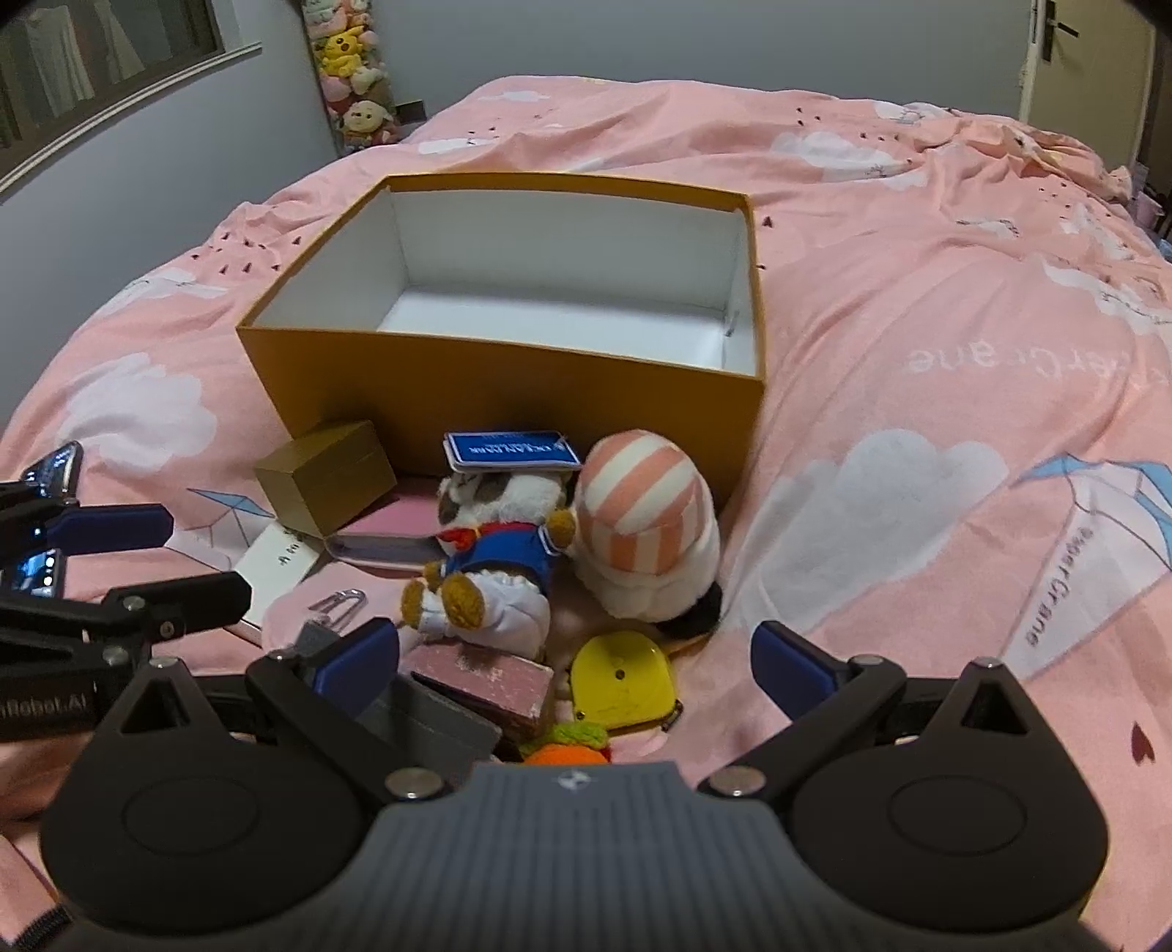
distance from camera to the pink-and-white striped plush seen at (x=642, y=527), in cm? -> Its depth is about 20.9 cm.
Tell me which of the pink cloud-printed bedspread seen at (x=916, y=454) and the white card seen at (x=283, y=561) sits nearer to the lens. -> Pretty sure it's the pink cloud-printed bedspread.
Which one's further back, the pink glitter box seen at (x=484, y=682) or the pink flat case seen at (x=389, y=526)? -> The pink flat case is the more distant one.
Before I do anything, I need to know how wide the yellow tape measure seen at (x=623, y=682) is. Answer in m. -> 0.050 m wide.
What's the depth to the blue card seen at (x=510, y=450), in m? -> Its depth is about 0.251 m.
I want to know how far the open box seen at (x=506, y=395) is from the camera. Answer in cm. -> That's 26.7 cm.
